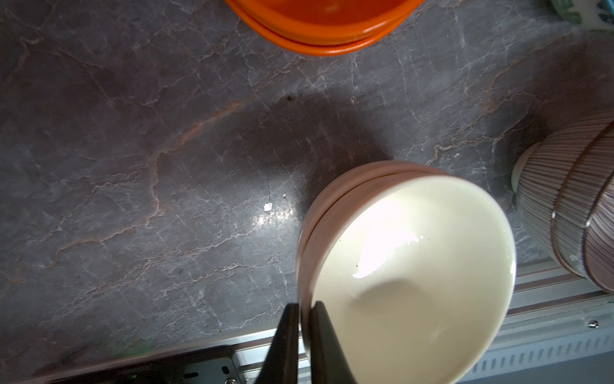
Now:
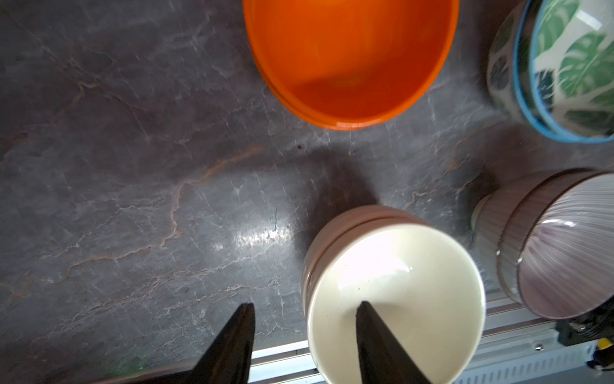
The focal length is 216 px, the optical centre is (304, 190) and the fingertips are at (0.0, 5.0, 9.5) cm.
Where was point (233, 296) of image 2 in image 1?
[231, 276]
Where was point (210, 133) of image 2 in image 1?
[180, 89]
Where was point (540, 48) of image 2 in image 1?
out of view
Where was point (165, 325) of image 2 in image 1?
[164, 307]
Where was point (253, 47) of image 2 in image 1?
out of view
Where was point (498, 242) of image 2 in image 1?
[555, 199]
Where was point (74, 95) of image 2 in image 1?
[18, 55]
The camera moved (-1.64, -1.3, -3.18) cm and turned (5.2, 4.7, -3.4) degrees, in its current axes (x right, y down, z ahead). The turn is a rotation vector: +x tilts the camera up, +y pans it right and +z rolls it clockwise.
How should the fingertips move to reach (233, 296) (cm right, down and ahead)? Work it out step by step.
Match in image 1: (231, 276)
Lens distortion: small
Corrected for the turn = (231, 276) rotated by (-5.2, -4.7, 3.4) degrees = (201, 298)
Parallax in x = 201 − 233 = -32 px
Pixels from centre = 201 − 304 = -103 px
Depth = (focal length × move right − pixels from centre × move ahead) ÷ parallax = (216 × (-1.64) − (-103) × (-3.18)) ÷ (-32) = (-354.24 − 327.54) ÷ (-32) = -681.78 ÷ (-32) = 21.3 cm
Right of the camera ≈ -7.0 cm
Down from the camera ≈ 9.8 cm
Offset = (right, down, depth) − fingertips = (-7.0, 9.8, 21.3) − (0.0, 5.0, 9.5) = (-7.0, 4.8, 11.8) cm
Between the fingers? no
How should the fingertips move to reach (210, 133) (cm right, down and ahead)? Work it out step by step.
Match in image 1: (180, 89)
Lens distortion: small
Corrected for the turn = (180, 89) rotated by (-5.2, -4.7, 3.4) degrees = (167, 100)
Parallax in x = 167 − 210 = -43 px
Pixels from centre = 167 − 304 = -137 px
Depth = (focal length × move right − pixels from centre × move ahead) ÷ parallax = (216 × (-1.64) − (-137) × (-3.18)) ÷ (-43) = (-354.24 − 435.66) ÷ (-43) = -789.9 ÷ (-43) = 18.4 cm
Right of the camera ≈ -8.0 cm
Down from the camera ≈ -4.5 cm
Offset = (right, down, depth) − fingertips = (-8.0, -4.5, 18.4) − (0.0, 5.0, 9.5) = (-8.0, -9.5, 8.9) cm
Between the fingers? no
